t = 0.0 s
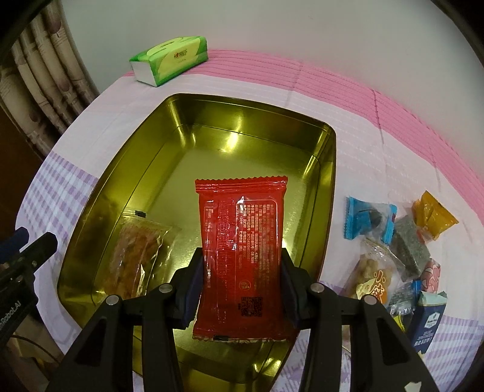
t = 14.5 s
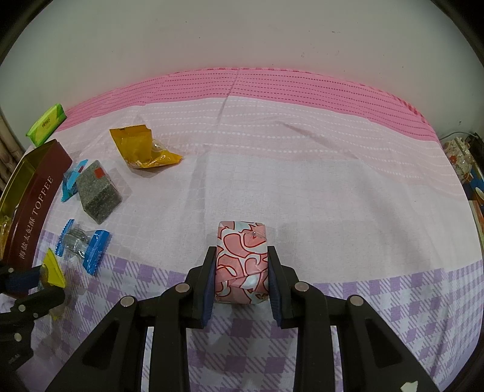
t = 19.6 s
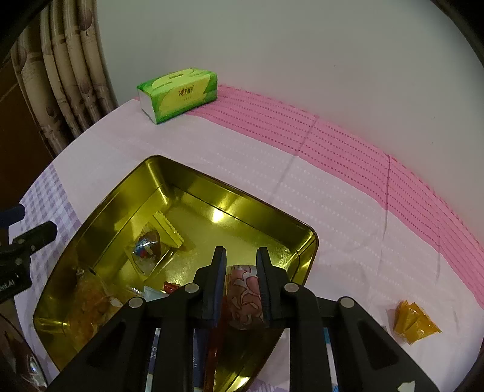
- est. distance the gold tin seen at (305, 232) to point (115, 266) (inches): 7.1
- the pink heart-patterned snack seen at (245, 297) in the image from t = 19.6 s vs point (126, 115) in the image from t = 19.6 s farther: point (126, 115) in the image from t = 19.6 s
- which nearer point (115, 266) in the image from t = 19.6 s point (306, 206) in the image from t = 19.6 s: point (115, 266) in the image from t = 19.6 s
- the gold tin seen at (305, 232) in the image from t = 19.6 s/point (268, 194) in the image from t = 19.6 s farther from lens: point (268, 194) in the image from t = 19.6 s
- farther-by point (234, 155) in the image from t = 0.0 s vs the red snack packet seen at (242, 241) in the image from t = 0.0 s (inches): 3.5
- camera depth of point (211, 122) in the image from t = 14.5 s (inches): 8.4
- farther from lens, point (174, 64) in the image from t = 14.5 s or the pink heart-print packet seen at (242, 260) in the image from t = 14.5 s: point (174, 64) in the image from t = 14.5 s
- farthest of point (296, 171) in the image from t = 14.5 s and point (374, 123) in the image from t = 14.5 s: point (374, 123) in the image from t = 14.5 s
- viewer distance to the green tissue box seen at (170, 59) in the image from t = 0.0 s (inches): 9.4
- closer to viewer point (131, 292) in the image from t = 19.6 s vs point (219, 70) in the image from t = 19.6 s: point (131, 292) in the image from t = 19.6 s
